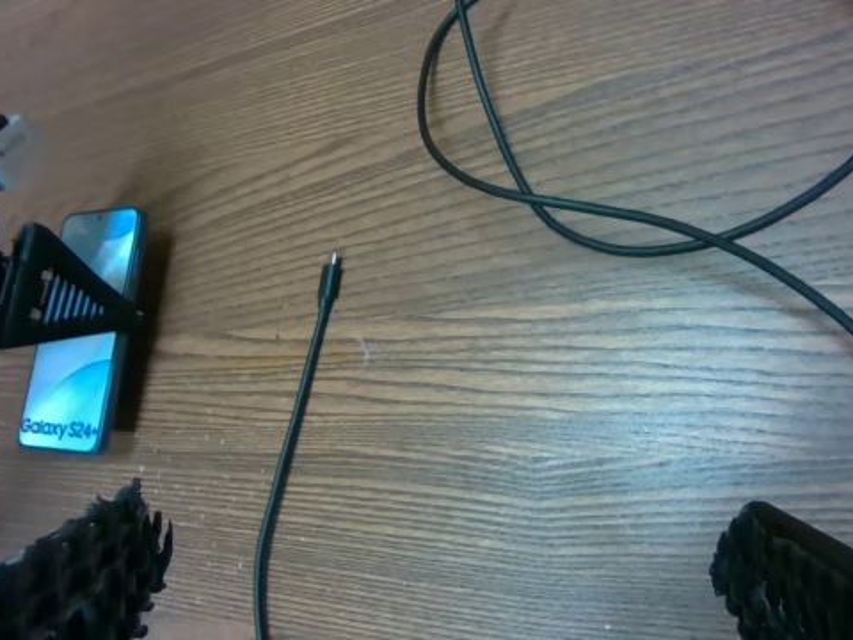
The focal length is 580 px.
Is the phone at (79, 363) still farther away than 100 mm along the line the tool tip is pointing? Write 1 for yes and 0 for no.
1
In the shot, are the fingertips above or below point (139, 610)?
above
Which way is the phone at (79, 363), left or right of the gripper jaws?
left
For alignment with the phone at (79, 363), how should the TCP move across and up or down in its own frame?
left: 236 mm, down: 103 mm
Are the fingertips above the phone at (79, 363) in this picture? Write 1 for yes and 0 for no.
0
